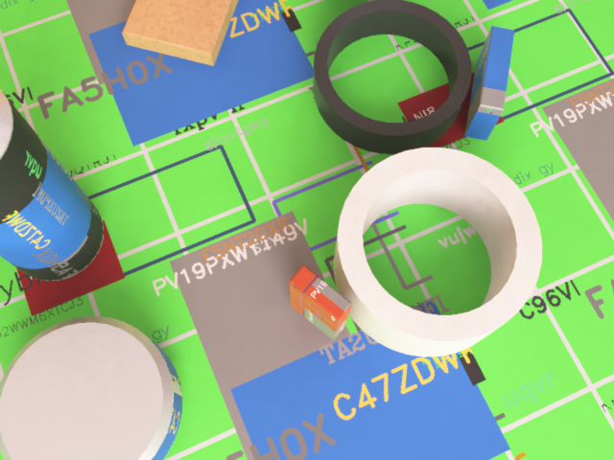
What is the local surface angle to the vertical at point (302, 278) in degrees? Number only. 90
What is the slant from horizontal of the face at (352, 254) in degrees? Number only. 0
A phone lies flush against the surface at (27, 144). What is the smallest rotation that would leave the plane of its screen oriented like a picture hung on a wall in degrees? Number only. 0
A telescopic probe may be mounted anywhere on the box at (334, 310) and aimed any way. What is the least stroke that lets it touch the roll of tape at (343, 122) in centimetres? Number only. 9.4
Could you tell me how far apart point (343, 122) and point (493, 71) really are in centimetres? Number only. 8.8
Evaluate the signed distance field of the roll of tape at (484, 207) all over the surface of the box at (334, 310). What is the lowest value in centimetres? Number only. 0.5
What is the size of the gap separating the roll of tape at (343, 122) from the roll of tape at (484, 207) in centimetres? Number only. 2.0
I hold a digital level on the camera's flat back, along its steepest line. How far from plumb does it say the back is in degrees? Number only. 71
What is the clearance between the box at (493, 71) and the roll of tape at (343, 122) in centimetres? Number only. 0.5
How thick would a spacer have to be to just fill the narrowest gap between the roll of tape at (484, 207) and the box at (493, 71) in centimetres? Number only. 3.6
